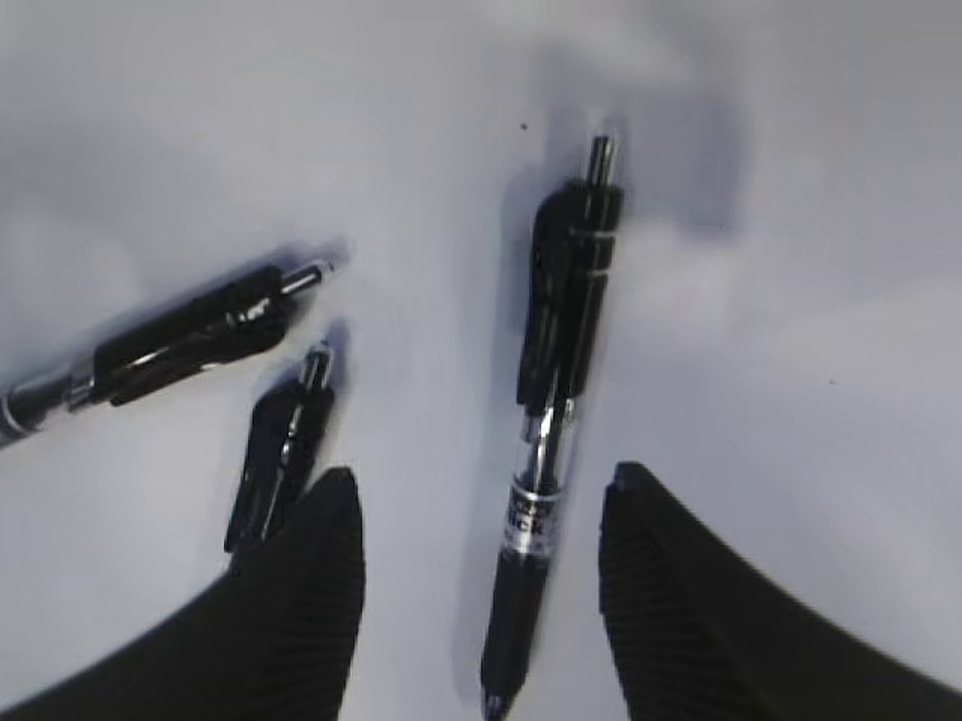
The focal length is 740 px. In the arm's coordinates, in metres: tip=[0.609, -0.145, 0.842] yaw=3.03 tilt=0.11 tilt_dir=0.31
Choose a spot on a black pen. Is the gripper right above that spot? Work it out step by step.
Black pen: at (289, 419)
Spot straight below the gripper: (492, 359)
Gap right in the image ≈ -0.043 m
Gap up in the image ≈ -0.011 m
Image right, in the arm's axes = (cos(yaw), sin(yaw)) = (cos(3.03), sin(3.03)) = (-0.994, 0.111)
Image up, in the arm's axes = (-sin(yaw), cos(yaw)) = (-0.111, -0.994)
Move = gap right × image right + gap up × image up = -0.043 × (-0.994, 0.111) + (-0.011) × (-0.111, -0.994) = (0.044, 0.006) m
Goal = tip + move = (0.609, -0.145) + (0.044, 0.006) = (0.653, -0.139) m
Length of the move = √(0.044² + 0.006²) = 0.044 m
Lined up (within 0.02 m)? 0.044 ≥ 0.02, so no
